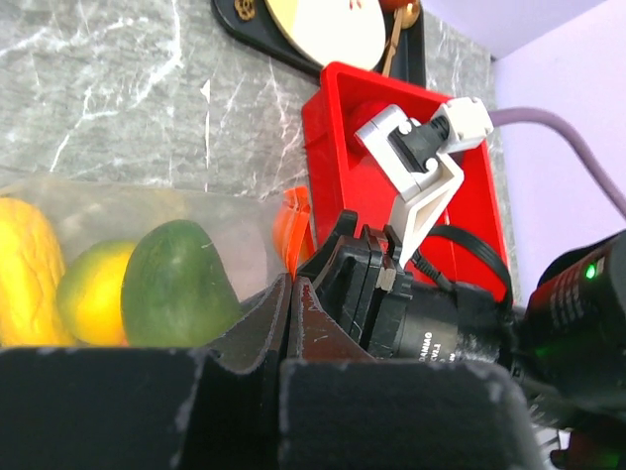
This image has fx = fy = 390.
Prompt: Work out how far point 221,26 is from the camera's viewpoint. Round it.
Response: 17 in

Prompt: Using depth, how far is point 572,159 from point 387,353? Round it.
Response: 28 in

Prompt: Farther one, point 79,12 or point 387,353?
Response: Point 79,12

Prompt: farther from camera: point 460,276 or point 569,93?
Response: Point 569,93

